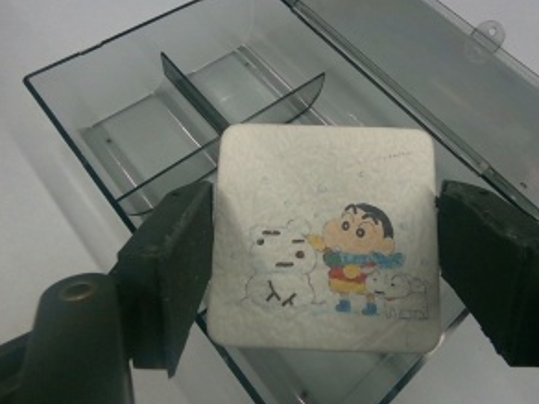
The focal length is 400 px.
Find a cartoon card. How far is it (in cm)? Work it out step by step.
Position in the image: (325, 281)
Edge pixels: (323, 349), (330, 128)
Apparent size = √((330 - 323)² + (349 - 128)²) = 221 px
Real size ≈ 5.3 cm
Distance = focal length · real size / apparent size = 400 · 5.3 / 221 = 9.6 cm
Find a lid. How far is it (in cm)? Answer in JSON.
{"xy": [523, 135], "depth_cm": 23.2}
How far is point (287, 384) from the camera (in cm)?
16.2
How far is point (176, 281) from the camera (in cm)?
7.2
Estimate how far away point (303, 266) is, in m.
0.093
